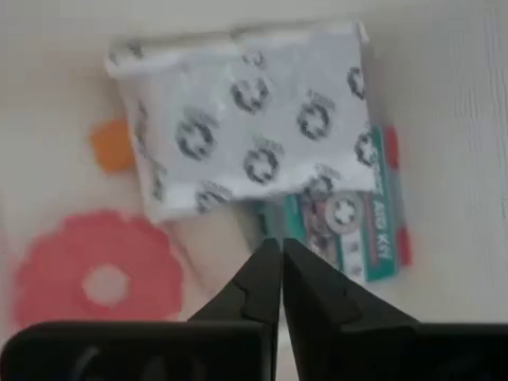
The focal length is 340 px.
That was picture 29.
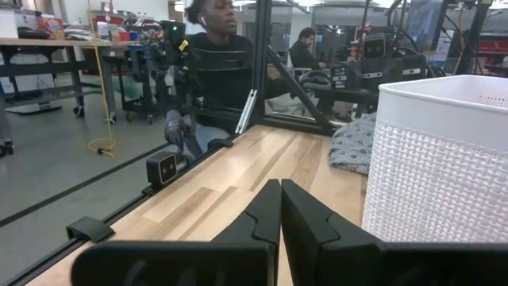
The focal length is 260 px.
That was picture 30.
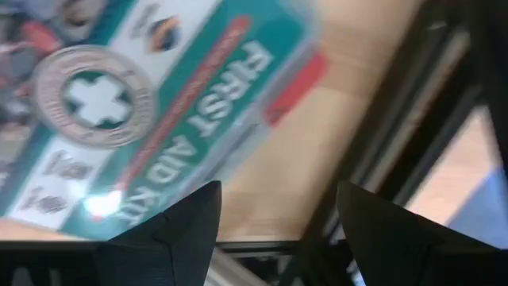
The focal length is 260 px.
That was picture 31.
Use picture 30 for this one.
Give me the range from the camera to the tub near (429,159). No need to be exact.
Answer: 193 millimeters
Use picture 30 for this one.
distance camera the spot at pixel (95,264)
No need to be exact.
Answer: 35 millimeters
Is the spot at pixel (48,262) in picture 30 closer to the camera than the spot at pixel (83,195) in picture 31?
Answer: No
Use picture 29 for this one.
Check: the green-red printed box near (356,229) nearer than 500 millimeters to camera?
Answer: Yes
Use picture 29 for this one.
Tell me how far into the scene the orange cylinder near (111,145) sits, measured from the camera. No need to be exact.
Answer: 278 millimeters
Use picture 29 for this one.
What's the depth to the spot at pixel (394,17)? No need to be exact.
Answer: 259 millimeters
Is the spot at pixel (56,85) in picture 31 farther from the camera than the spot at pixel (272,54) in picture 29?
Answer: No
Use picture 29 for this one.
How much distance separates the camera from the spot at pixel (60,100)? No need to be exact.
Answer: 270 millimeters
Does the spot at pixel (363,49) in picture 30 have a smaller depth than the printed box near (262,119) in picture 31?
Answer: No
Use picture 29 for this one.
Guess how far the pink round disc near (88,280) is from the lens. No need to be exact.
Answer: 274 millimeters
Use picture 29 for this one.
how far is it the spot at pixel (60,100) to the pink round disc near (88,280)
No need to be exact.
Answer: 148 millimeters
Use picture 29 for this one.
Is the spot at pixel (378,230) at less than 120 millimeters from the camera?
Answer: No
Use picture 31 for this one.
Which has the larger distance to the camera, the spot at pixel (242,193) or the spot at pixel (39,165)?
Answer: The spot at pixel (242,193)
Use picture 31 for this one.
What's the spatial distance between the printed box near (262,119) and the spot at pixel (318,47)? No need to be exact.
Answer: 55 millimeters
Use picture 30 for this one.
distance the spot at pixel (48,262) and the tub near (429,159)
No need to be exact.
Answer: 399 millimeters
